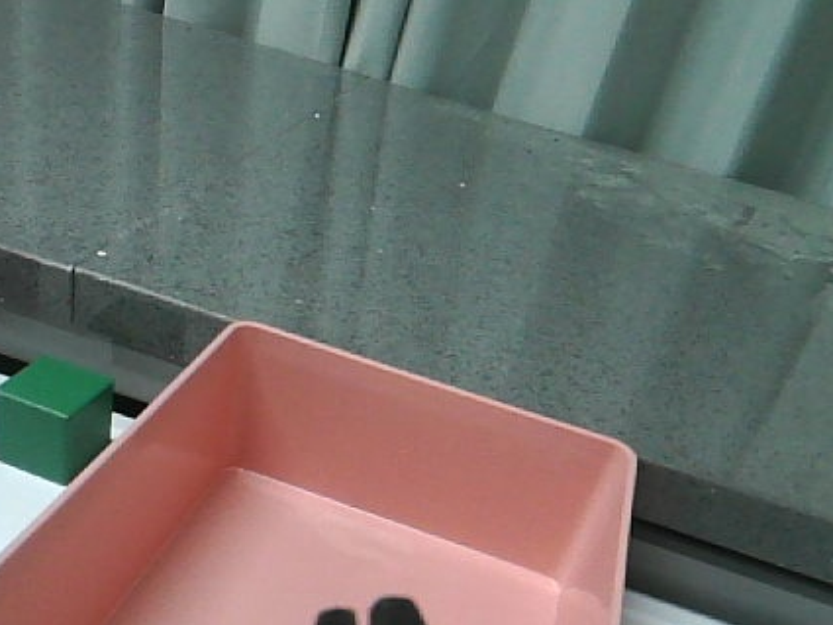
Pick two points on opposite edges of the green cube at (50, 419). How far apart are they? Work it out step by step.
Actual size ≈ 6.8 cm
Endpoints: (32, 473), (69, 364)
Apparent size = √((69 - 32)² + (473 - 364)²) = 115 px
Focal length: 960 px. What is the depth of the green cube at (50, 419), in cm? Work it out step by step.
Depth = focal length × actual size / apparent size = 960 × 6.8 / 115 = 56.8 cm
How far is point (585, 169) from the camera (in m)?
0.995
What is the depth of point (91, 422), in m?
0.567
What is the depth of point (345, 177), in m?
0.825
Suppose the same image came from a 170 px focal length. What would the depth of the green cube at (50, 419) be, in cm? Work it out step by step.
Depth = focal length × actual size / apparent size = 170 × 6.8 / 115 = 10.1 cm
